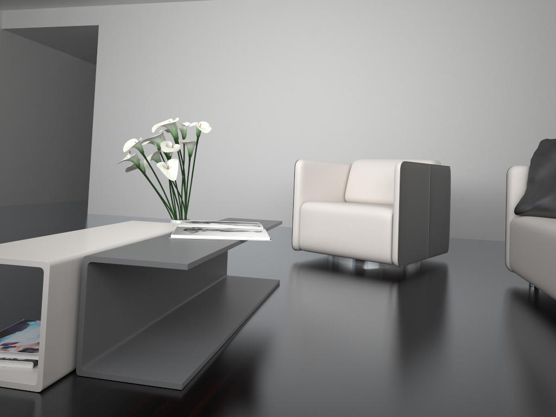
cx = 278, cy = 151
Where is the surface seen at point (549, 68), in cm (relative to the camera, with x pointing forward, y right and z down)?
(457, 260, -79)

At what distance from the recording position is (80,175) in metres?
7.70

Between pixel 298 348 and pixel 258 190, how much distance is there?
3.67 m

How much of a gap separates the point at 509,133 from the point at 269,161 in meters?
2.41

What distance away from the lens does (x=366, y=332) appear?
1716 mm

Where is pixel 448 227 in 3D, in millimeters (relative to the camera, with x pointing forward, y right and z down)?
(3367, 1203, 536)

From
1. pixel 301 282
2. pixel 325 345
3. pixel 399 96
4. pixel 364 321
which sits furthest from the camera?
pixel 399 96

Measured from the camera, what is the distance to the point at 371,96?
495 cm

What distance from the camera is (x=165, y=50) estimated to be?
5533 millimetres

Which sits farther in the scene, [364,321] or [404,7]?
[404,7]

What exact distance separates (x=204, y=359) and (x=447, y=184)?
244 cm

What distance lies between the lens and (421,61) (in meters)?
4.86

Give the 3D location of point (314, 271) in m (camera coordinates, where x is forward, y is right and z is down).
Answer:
(2.76, 0.21, 0.70)

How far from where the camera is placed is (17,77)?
637 cm

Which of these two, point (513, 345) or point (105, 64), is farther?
point (105, 64)

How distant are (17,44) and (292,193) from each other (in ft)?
14.0

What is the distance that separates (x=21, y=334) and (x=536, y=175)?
2.51 metres

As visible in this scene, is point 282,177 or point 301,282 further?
point 282,177

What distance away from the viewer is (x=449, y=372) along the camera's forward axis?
1382mm

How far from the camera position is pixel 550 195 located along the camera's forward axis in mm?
2490

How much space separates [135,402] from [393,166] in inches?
104

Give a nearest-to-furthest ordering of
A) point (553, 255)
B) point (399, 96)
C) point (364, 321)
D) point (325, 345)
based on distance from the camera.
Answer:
1. point (325, 345)
2. point (364, 321)
3. point (553, 255)
4. point (399, 96)

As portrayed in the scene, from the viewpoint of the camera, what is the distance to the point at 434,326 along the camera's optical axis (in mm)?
1818
